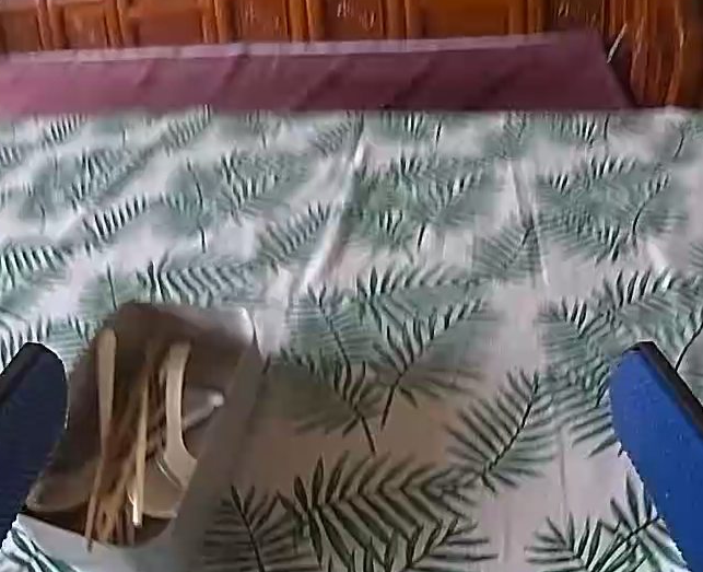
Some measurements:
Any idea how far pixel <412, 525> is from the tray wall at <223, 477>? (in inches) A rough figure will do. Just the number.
5
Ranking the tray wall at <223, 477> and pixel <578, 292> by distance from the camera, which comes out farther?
pixel <578, 292>
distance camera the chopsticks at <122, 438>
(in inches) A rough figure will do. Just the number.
18
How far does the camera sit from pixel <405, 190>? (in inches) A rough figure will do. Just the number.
28
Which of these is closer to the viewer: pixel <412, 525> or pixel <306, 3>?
pixel <412, 525>
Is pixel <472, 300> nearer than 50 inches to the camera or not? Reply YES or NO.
YES
